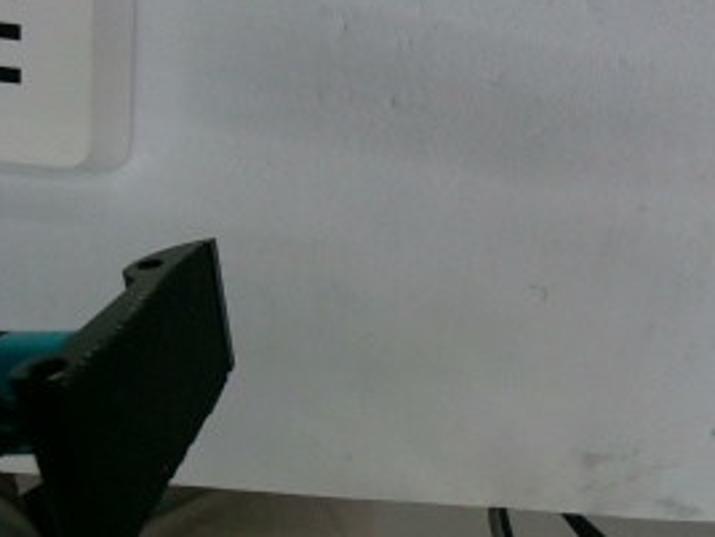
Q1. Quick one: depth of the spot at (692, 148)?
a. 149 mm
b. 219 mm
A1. b.

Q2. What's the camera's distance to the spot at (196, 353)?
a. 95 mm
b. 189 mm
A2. a.

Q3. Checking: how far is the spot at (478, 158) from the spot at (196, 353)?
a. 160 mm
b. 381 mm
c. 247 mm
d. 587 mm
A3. a.

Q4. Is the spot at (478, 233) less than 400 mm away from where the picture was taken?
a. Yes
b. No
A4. a.

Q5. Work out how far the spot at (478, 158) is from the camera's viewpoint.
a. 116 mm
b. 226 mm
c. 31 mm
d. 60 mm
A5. b.

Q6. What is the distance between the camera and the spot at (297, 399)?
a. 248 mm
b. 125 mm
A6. a.

